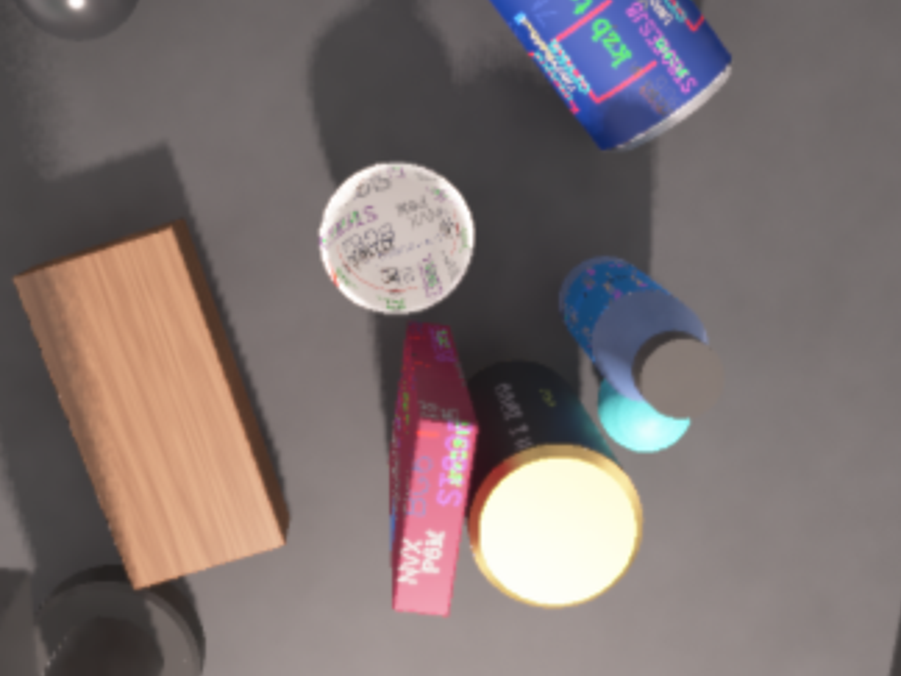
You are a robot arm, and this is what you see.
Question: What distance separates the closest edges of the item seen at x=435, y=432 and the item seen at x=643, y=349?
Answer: ~5.3 cm

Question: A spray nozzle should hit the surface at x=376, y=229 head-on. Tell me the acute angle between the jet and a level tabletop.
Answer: ~90°

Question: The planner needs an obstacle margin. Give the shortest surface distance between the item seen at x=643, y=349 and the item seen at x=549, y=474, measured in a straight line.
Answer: ~1.9 cm

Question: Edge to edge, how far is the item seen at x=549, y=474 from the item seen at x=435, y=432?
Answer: ~0.6 cm

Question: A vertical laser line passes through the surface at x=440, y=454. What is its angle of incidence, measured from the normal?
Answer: ~0°

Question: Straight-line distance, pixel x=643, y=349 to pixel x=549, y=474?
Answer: ~5.8 cm

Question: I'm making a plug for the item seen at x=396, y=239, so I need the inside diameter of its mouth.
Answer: ~6.1 cm

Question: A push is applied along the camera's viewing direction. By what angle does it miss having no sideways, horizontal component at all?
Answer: ~15°

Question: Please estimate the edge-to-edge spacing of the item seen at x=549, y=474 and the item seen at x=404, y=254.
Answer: ~5.2 cm

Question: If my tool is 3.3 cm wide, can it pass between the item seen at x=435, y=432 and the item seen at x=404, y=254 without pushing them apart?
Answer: No

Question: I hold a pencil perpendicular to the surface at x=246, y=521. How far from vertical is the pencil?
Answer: ~0°

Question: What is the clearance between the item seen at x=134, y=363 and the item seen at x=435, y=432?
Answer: ~5.6 cm

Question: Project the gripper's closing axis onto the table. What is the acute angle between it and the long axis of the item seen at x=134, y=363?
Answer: ~71°

